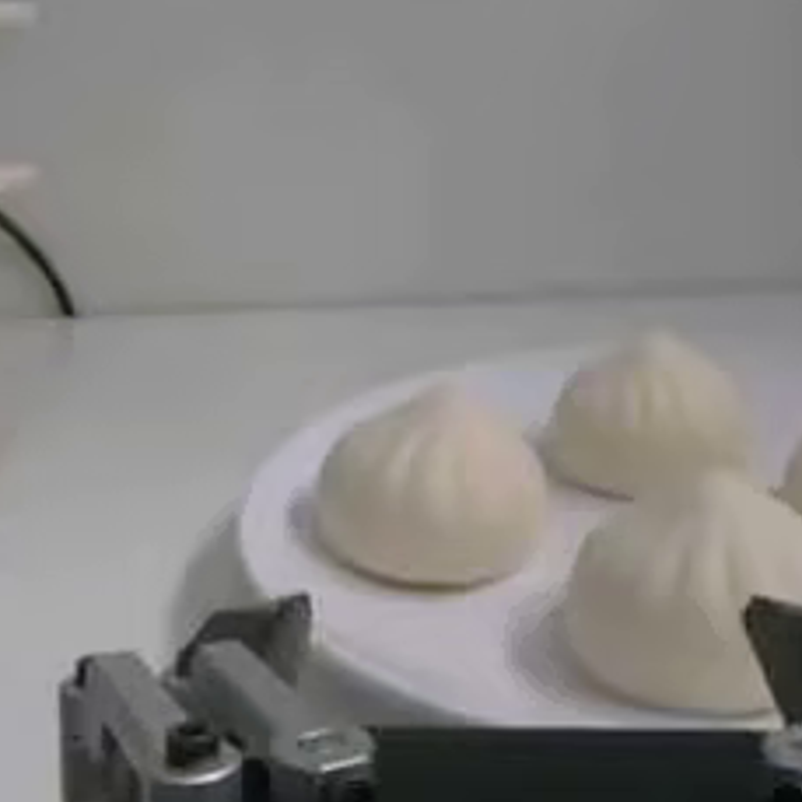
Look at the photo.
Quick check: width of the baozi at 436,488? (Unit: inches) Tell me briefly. 2.9 inches, roughly.
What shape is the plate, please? Round
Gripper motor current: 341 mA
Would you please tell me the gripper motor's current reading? The gripper motor current is 341 mA.
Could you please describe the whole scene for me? Several pale, pleated buns sit on a white plate on a light-coloured surface, with a plain grey wall behind. The metal and black parts of a gripper are visible along the bottom edge, and a dark cable curves at the left.
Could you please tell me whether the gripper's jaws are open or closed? Open
